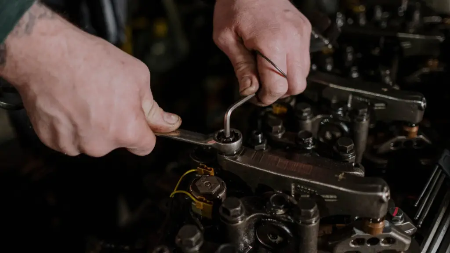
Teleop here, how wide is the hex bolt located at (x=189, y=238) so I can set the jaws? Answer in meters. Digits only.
0.022

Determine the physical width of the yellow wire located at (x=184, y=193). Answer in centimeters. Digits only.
0.3

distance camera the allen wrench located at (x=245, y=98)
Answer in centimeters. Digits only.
56.5

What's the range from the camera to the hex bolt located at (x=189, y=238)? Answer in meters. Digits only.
0.477

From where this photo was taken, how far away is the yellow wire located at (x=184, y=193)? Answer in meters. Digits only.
0.528

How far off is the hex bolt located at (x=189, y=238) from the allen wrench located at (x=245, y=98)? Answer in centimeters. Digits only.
14.9

